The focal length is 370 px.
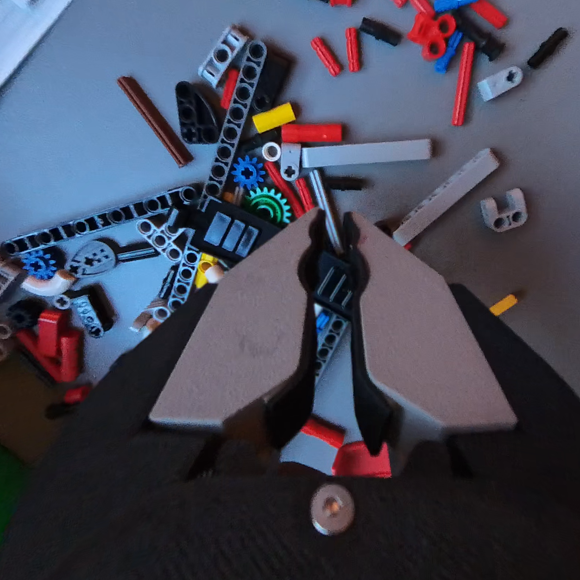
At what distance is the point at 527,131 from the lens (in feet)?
0.465

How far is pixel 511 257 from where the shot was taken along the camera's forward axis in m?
0.164

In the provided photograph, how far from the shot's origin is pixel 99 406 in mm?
74

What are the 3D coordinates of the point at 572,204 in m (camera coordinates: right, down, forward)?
(0.129, -0.040, 0.151)

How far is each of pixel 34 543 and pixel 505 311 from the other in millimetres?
184

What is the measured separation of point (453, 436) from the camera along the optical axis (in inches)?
2.48

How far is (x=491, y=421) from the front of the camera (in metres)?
0.063

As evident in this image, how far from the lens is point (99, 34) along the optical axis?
144mm

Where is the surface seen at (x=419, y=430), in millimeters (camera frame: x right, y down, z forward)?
(23, 24, 66)

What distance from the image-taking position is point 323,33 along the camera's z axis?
0.135m

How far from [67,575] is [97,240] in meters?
0.147

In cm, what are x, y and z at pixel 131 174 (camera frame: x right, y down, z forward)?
(-6.6, -5.1, 16.5)

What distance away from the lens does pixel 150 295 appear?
187mm

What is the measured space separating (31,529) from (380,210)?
0.472 ft

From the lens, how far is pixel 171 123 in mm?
154
